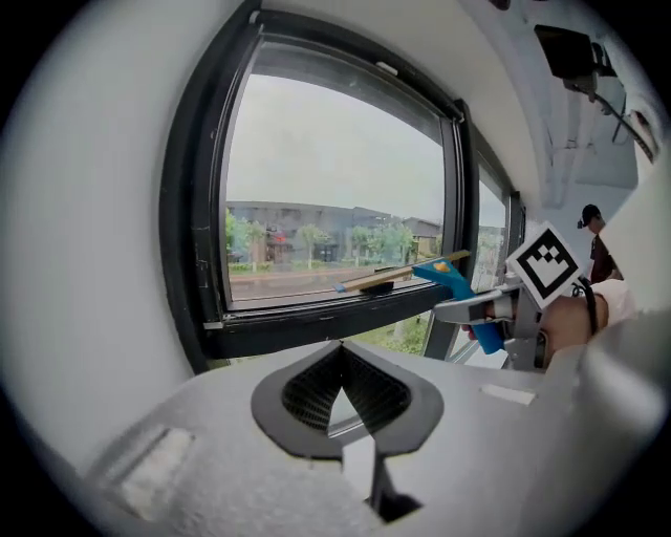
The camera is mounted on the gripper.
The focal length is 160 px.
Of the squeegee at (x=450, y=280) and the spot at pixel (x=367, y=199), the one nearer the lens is the squeegee at (x=450, y=280).
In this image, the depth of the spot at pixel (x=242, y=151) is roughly 257 mm.
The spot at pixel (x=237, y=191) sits 271 mm from the camera.
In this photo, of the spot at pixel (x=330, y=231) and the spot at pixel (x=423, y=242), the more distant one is the spot at pixel (x=423, y=242).
